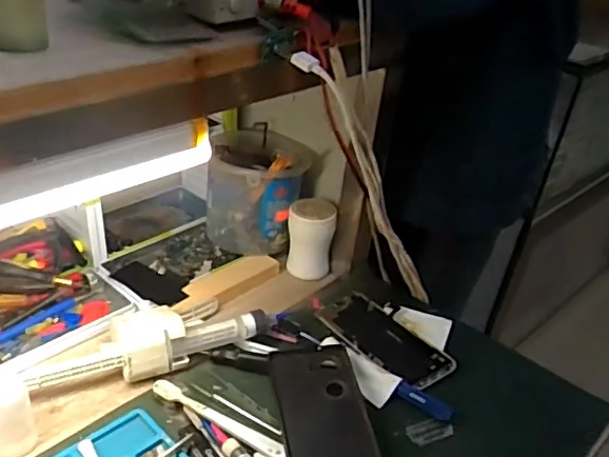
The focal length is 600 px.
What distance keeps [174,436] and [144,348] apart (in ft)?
0.277

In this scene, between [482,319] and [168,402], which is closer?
[168,402]

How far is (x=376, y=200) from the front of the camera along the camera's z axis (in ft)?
1.862

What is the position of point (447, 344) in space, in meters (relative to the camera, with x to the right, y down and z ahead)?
(0.147, 0.121, 0.627)

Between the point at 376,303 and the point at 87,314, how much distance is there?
0.316 meters

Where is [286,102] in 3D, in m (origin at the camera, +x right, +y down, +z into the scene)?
(-0.023, -0.150, 0.724)

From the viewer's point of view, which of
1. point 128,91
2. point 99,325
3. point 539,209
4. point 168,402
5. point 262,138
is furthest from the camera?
point 539,209

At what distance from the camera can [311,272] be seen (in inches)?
27.86

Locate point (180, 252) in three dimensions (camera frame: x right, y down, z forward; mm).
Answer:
(-152, 29, 718)

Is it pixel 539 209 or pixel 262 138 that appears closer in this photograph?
pixel 262 138

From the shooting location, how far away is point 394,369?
0.581 metres

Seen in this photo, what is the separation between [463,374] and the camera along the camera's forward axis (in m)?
0.610

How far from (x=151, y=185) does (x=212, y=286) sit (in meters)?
0.232

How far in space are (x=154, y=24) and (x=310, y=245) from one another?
32.6 centimetres

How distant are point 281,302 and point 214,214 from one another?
0.136 metres

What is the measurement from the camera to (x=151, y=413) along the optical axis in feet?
1.627

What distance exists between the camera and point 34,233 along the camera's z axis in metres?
0.672

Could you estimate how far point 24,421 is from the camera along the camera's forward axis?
1.513ft

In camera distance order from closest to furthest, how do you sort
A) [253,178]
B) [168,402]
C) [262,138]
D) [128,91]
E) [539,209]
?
[128,91] → [168,402] → [253,178] → [262,138] → [539,209]

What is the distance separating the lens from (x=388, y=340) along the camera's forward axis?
616 millimetres

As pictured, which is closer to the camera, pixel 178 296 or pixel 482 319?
pixel 178 296

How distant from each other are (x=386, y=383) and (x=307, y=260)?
201mm

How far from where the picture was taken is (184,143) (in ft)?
1.431
